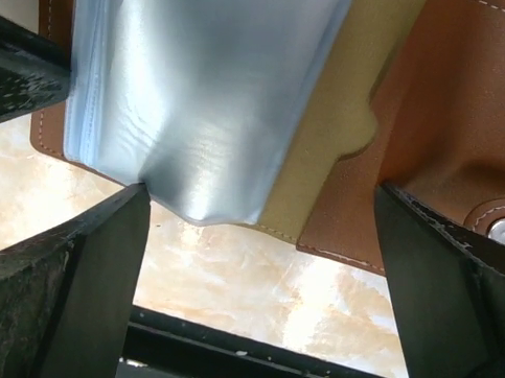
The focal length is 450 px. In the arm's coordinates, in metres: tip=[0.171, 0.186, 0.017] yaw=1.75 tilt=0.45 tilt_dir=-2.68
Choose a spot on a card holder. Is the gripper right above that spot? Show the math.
Card holder: at (472, 130)
Going straight down, the gripper lands at: (262, 192)
Error right in the image ≈ 0.063 m
Error up in the image ≈ 0.025 m
Image right, in the arm's axes = (cos(yaw), sin(yaw)) = (cos(1.75), sin(1.75)) = (-0.178, 0.984)
Image up, in the arm's axes = (-sin(yaw), cos(yaw)) = (-0.984, -0.178)
Move = error right × image right + error up × image up = 0.063 × (-0.178, 0.984) + 0.025 × (-0.984, -0.178) = (-0.036, 0.058) m
New position = tip + move = (0.171, 0.186) + (-0.036, 0.058) = (0.135, 0.244) m
Distance to move = √((-0.036)² + 0.058²) = 0.068 m
Lined up (within 0.02 m)? 0.068 ≥ 0.02, so no
